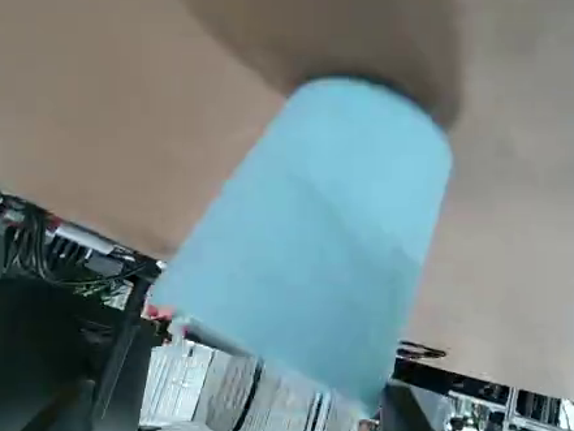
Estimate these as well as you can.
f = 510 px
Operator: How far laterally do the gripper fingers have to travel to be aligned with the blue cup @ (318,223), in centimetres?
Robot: 2.1 right
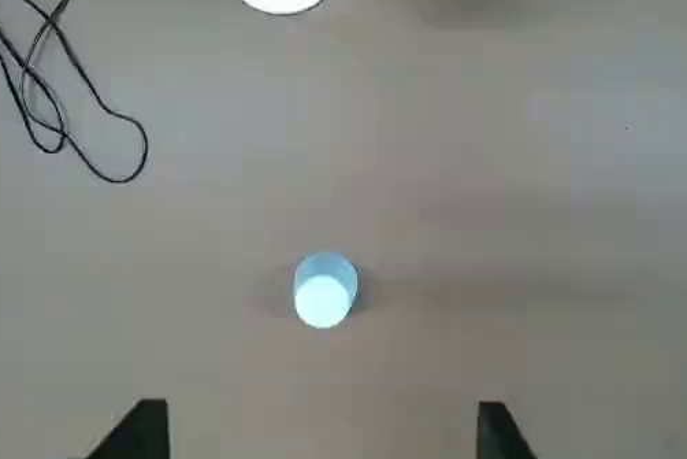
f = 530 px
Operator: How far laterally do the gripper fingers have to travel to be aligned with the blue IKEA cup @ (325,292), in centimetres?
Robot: 2.8 left
